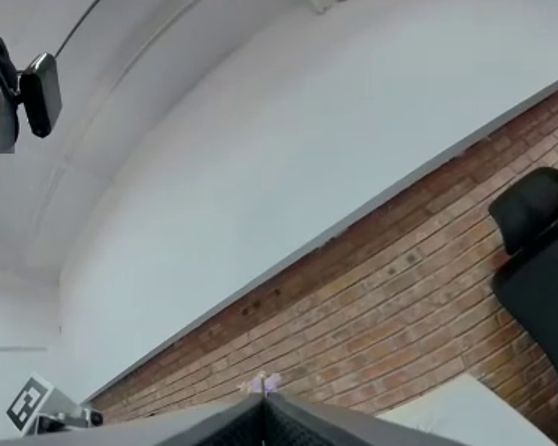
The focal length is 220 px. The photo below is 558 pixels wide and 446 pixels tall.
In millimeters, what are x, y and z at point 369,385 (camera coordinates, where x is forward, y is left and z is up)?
(668, -355, -584)

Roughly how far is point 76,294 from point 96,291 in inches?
23.39

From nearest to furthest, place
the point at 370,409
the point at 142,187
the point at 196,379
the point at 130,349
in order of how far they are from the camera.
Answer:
the point at 370,409 < the point at 196,379 < the point at 130,349 < the point at 142,187

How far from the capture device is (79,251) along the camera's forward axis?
199.0 cm

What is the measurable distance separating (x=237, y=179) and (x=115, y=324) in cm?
133.3

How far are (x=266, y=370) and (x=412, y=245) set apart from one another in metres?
0.816

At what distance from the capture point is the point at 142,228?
1.416m

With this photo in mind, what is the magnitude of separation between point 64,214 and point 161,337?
2.002 m

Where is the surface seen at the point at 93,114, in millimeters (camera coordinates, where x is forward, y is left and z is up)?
(1520, 1465, 988)

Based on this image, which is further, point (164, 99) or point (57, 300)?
point (57, 300)

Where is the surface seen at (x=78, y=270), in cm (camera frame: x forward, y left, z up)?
(189.2, 216.7, -38.9)

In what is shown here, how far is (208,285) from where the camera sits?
3.244 ft

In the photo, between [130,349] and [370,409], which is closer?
[370,409]

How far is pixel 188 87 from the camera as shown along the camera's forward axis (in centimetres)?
178.4

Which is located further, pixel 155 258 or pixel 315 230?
pixel 155 258

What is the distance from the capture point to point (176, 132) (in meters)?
1.613

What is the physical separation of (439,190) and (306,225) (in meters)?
0.562

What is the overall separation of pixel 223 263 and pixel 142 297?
67.6 cm

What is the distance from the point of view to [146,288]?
120.0cm

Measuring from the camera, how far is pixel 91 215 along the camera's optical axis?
205.7 centimetres

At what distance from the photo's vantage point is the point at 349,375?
71.5 centimetres

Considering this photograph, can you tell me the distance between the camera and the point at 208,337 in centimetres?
105.3

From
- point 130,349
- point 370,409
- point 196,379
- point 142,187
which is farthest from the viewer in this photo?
point 142,187
